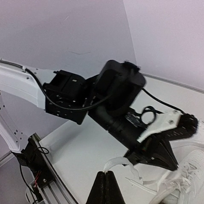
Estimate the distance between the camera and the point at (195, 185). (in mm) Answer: 273 millimeters
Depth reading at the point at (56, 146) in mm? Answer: 602 millimeters
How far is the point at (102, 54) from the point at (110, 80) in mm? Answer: 630 millimeters
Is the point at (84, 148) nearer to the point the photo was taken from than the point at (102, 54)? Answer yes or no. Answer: yes
